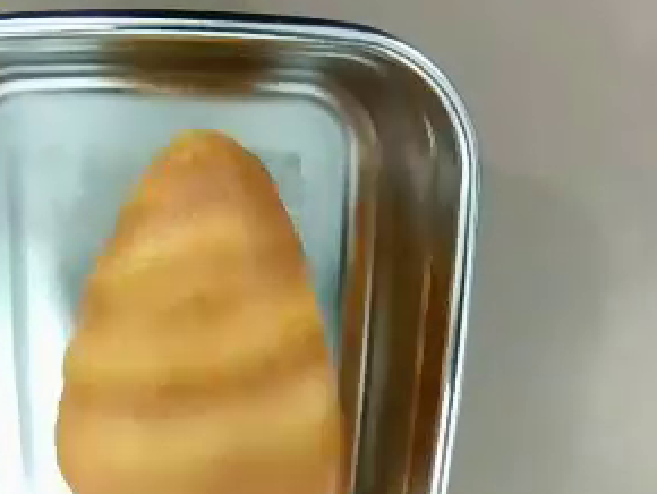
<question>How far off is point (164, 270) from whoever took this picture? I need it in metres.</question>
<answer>0.17 m</answer>
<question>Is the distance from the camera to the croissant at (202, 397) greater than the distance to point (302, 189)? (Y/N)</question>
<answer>N</answer>
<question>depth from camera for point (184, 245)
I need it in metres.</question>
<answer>0.17 m</answer>
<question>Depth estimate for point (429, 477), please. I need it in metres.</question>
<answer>0.18 m</answer>
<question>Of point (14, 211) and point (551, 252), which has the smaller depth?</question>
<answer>point (14, 211)</answer>
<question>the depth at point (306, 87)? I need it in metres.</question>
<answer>0.20 m</answer>
